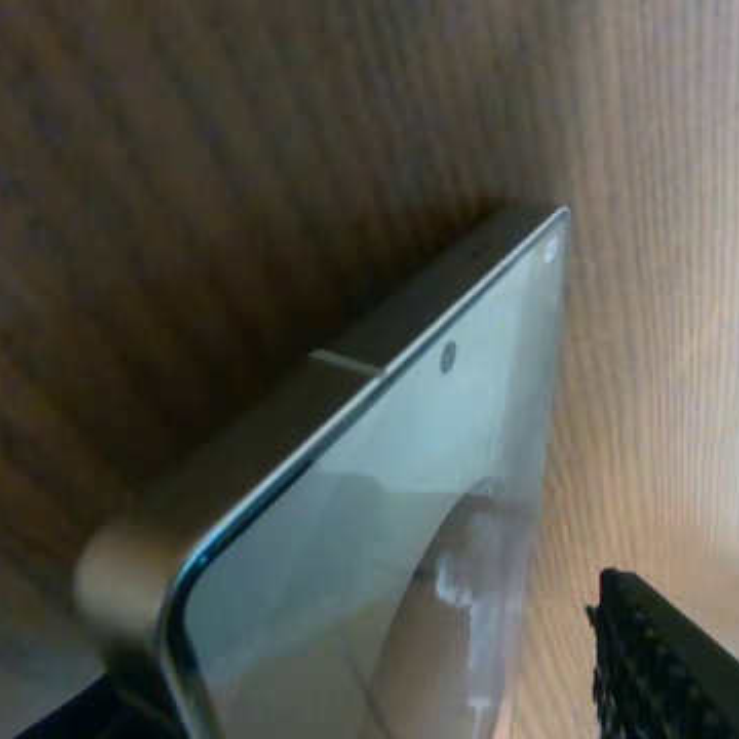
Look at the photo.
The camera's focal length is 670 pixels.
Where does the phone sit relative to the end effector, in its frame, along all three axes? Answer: 1.7cm left, 1.2cm up and 0.8cm back from the fingertips.
